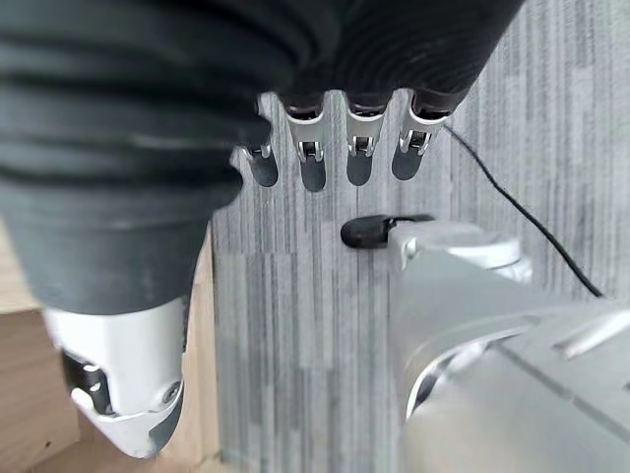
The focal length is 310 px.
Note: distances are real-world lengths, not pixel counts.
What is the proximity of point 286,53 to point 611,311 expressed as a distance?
169mm

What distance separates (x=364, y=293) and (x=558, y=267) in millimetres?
341

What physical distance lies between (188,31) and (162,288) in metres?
0.044

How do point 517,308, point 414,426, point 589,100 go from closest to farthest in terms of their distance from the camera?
point 414,426 < point 517,308 < point 589,100

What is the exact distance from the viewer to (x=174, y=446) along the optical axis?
2.331 ft

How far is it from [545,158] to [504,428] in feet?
1.971

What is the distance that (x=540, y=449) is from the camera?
0.317 ft

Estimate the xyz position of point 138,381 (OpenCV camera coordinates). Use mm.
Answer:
(-37, 30, 72)

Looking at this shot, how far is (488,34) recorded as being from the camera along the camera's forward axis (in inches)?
2.72

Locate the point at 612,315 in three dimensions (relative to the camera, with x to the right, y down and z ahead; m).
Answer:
(0.135, 0.028, 0.131)

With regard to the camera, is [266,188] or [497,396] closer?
[497,396]

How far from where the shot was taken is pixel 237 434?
0.745m

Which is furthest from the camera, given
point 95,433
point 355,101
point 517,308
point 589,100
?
point 95,433

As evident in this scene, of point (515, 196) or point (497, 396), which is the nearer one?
point (497, 396)

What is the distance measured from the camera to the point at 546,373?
0.393ft

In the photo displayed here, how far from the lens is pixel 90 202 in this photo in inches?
1.85

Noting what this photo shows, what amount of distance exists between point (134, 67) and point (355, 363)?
0.684 m

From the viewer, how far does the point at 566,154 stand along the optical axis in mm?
531

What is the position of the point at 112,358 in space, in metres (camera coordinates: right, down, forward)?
(-0.039, 0.023, 0.065)

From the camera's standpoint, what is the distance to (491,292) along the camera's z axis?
190mm

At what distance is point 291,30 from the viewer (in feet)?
0.189

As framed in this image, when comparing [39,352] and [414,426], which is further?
[39,352]

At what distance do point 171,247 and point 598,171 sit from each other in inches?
28.24
